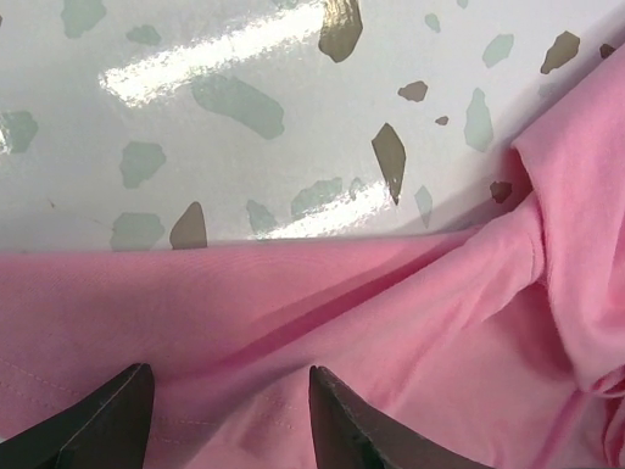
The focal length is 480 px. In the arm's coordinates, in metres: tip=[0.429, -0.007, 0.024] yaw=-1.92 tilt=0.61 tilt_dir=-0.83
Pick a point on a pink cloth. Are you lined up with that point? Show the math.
Pink cloth: pixel (223, 366)
Where the gripper would land if lowered straight down: (220, 360)
Error right in the picture ≈ 0.002 m
Error up in the picture ≈ -0.002 m
Picture right, in the arm's axes = (cos(yaw), sin(yaw)) = (cos(-1.92), sin(-1.92)) = (-0.342, -0.940)
Picture up, in the arm's axes = (-sin(yaw), cos(yaw)) = (0.940, -0.342)
Move = error right × picture right + error up × picture up = 0.002 × (-0.342, -0.940) + (-0.002) × (0.940, -0.342) = (-0.003, -0.001) m
Goal = tip + move = (0.429, -0.007) + (-0.003, -0.001) = (0.426, -0.008) m
Length of the move = √((-0.003)² + (-0.001)²) = 0.003 m
Lined up (within 0.02 m)? 0.003 < 0.02, so yes
